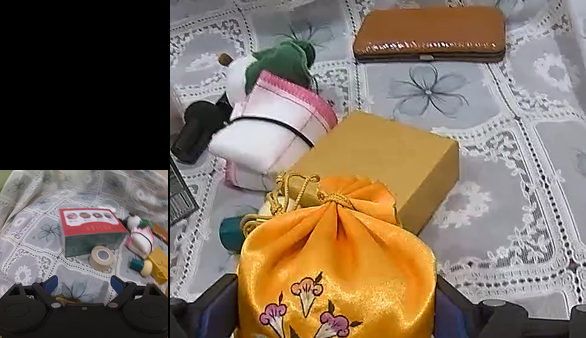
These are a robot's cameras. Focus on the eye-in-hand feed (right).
Need depth of the spot at pixel (420, 230) from the camera. Measure in inches. Return JSON. Answer: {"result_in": 10.3}
Which is at a greater distance from the camera, the spot at pixel (462, 289) or the pouch at pixel (335, 288)? Return JSON. Answer: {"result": "spot at pixel (462, 289)"}
The spot at pixel (351, 235) to the pouch at pixel (335, 288), how far? Measure in inches. Return JSON. Answer: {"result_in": 0.8}
distance camera the spot at pixel (436, 233)
Measure in inches. Return JSON. Answer: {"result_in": 10.1}
